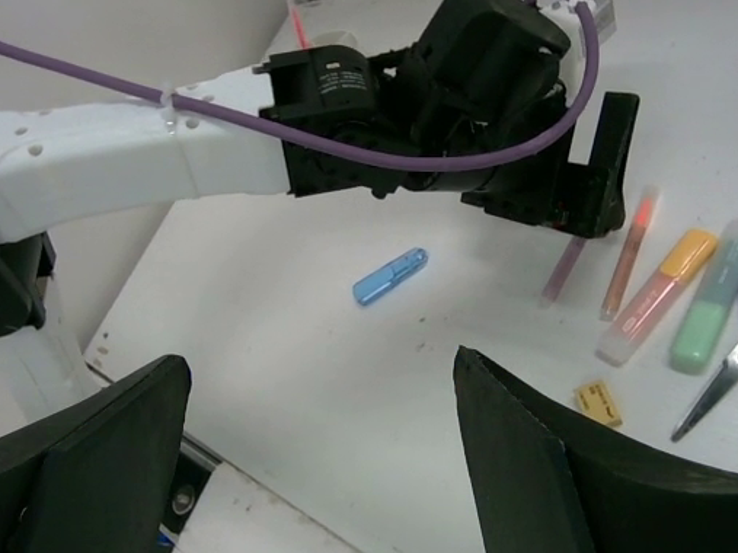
the point at (214, 476) camera depth - 58.6 centimeters
the point at (411, 296) or the point at (366, 166) in front - the point at (366, 166)
the point at (676, 16) depth from viewpoint - 56.7 centimeters
